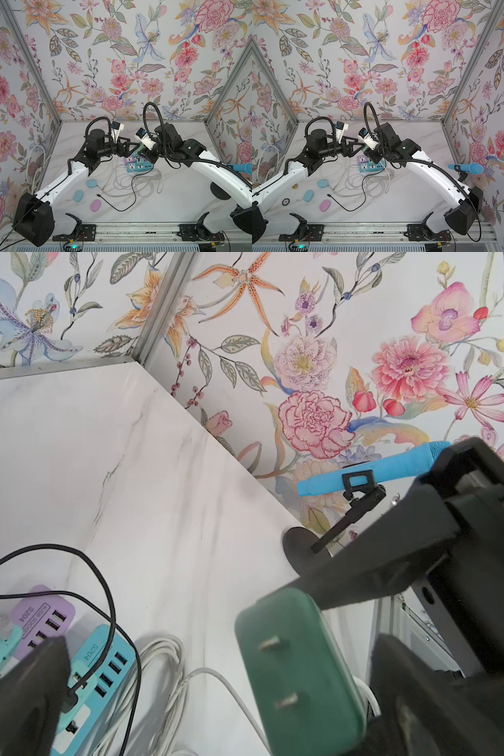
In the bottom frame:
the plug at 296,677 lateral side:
Right
